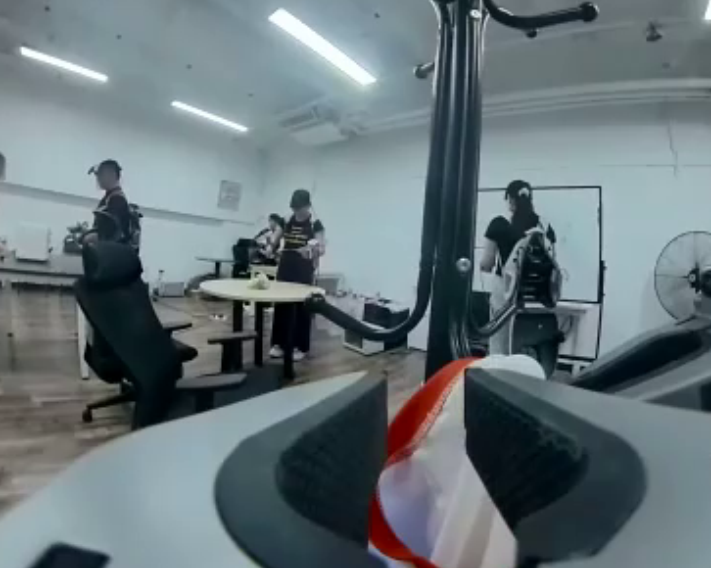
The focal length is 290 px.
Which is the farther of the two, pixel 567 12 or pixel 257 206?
pixel 257 206

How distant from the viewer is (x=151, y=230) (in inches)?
187.07

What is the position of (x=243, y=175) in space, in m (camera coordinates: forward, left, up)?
(5.637, 2.276, 2.073)

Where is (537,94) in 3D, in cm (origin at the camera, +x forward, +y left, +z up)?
(209.7, -168.5, 178.9)

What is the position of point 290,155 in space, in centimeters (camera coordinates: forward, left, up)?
(544.5, 131.9, 242.2)

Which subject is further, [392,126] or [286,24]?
[392,126]

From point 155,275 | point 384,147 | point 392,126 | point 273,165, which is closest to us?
point 392,126

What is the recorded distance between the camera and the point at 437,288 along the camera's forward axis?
0.780ft

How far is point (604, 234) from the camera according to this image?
221.2 centimetres

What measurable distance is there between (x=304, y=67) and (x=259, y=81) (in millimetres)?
887

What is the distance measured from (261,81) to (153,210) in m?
2.801

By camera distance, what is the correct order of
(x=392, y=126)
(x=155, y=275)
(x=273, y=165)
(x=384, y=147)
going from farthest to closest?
(x=273, y=165) > (x=155, y=275) > (x=384, y=147) > (x=392, y=126)

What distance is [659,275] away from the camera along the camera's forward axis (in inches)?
69.40

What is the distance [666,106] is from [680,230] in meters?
1.380

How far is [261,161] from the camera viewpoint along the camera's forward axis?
19.075 feet

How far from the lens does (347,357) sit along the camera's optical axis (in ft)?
10.219

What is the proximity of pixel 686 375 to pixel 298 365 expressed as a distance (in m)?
2.936

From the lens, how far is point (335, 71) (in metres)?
3.274

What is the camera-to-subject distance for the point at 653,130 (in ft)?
5.828

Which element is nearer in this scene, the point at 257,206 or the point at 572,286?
the point at 572,286

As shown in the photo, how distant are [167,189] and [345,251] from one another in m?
3.319

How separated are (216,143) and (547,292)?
5806mm

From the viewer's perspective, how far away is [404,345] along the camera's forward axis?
3.523 m
